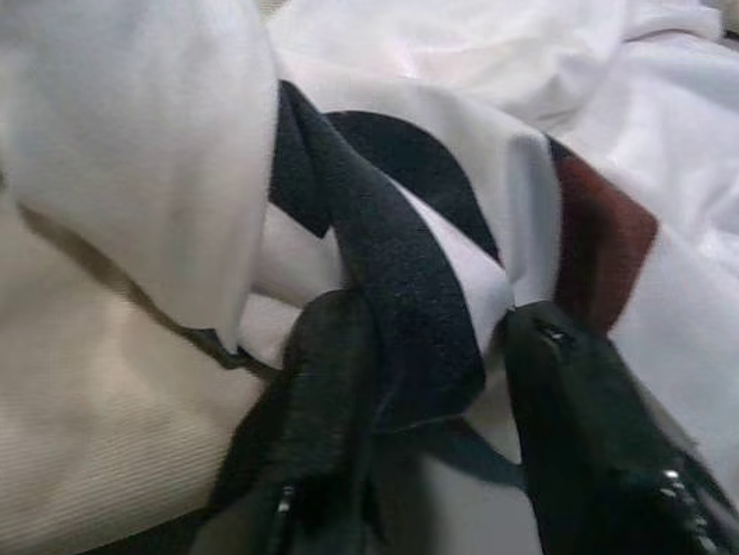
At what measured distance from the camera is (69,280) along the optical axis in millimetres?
98

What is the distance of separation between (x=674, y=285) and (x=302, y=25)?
10.3 centimetres

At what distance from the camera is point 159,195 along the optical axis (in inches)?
3.61

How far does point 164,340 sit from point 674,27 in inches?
7.17

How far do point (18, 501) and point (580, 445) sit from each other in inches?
2.99

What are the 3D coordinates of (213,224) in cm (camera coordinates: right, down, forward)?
(-2.5, -0.9, 9.3)

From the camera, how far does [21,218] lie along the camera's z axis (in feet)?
0.31

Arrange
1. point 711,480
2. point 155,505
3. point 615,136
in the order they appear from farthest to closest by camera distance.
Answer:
point 615,136
point 155,505
point 711,480

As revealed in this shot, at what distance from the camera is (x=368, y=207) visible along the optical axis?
9.3 centimetres

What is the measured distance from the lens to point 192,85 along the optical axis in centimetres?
9.0

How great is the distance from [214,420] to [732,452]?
0.09 meters

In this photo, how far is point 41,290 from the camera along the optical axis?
0.10 m

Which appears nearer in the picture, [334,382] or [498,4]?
[334,382]

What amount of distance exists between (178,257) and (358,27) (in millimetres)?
79

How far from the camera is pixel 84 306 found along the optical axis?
98mm

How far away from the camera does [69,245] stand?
0.10m

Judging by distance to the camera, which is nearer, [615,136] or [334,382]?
[334,382]

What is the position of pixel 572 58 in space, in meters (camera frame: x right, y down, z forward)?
(0.052, -0.057, 0.143)

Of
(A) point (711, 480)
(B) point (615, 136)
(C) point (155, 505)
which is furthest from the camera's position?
(B) point (615, 136)

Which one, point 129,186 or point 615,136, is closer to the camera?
point 129,186

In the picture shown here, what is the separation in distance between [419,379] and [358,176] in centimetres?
3.5

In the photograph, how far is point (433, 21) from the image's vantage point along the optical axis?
0.15 meters

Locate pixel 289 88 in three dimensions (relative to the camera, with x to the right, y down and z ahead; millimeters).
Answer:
(-14, -33, 100)
